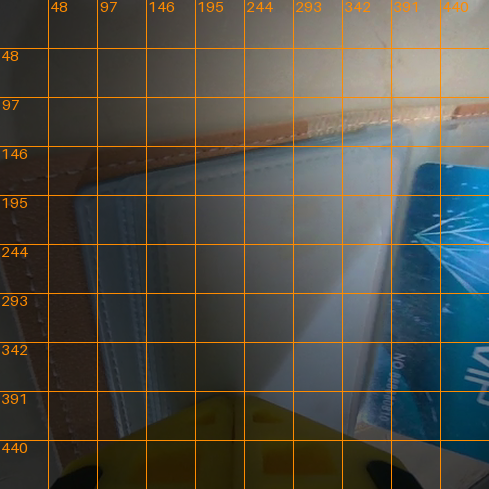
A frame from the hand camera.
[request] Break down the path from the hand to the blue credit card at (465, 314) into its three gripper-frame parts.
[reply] 5.8 cm right, 1.4 cm up and 2.1 cm forward
